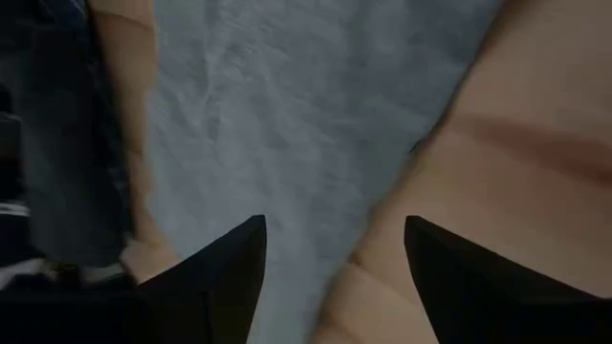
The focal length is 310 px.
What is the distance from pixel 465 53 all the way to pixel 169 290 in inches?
4.69

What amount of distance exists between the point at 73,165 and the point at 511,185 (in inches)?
15.03

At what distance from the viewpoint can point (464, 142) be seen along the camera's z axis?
0.123 m

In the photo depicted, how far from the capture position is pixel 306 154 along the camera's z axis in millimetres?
156

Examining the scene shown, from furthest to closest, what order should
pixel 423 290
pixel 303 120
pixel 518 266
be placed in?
pixel 303 120, pixel 423 290, pixel 518 266

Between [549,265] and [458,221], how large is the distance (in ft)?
0.109

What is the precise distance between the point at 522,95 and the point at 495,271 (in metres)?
0.073

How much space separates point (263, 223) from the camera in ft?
0.331

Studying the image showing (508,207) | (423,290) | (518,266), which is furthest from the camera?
(508,207)

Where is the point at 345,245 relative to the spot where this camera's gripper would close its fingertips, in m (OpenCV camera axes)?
(0.009, 0.018, 0.049)

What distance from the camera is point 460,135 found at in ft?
0.405

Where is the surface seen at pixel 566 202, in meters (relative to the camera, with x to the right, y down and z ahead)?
(0.089, 0.010, 0.105)

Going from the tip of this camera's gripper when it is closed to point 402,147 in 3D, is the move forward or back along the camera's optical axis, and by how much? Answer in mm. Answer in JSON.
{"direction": "forward", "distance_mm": 26}

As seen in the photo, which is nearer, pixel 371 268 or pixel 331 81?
pixel 331 81

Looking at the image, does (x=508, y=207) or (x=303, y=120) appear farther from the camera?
(x=303, y=120)

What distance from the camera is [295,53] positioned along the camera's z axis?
144mm

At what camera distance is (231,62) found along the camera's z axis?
17.1 cm

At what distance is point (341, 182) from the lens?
5.86 inches

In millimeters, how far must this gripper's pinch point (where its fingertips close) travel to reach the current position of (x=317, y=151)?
51

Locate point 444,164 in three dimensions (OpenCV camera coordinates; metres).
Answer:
(0.057, -0.004, 0.130)

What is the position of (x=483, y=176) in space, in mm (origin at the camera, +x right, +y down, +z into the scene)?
(69, 1, 121)

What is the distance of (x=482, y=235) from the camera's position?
12.5 cm

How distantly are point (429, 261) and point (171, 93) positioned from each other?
0.648 ft

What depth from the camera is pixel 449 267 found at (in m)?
0.077

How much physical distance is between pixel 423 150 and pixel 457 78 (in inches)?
1.27

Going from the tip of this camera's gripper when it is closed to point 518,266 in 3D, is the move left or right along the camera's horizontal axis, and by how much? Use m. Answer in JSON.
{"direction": "right", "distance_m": 0.037}
